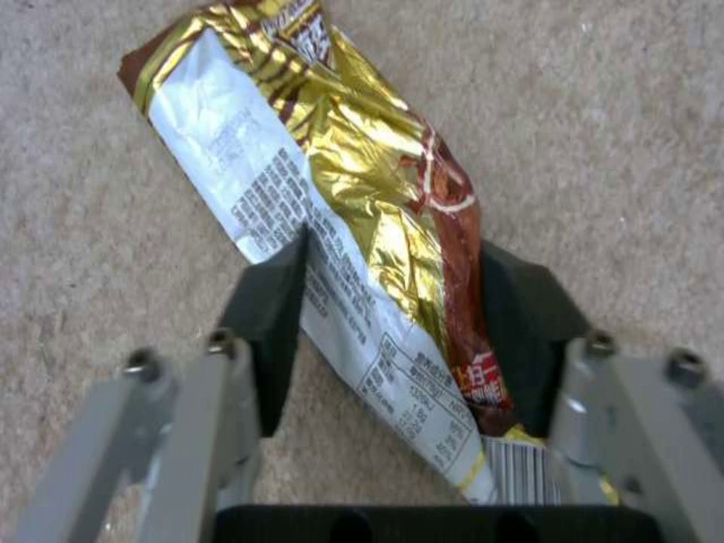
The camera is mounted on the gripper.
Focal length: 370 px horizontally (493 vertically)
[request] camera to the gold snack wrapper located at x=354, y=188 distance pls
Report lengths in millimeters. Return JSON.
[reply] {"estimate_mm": 122}
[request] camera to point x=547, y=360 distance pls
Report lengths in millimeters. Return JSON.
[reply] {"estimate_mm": 80}
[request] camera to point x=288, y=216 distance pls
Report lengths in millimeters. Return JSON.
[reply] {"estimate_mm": 123}
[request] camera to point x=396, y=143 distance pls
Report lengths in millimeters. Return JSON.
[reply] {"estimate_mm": 125}
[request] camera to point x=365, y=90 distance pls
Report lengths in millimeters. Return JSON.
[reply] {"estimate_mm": 134}
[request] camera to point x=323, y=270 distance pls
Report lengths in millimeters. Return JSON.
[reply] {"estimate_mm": 123}
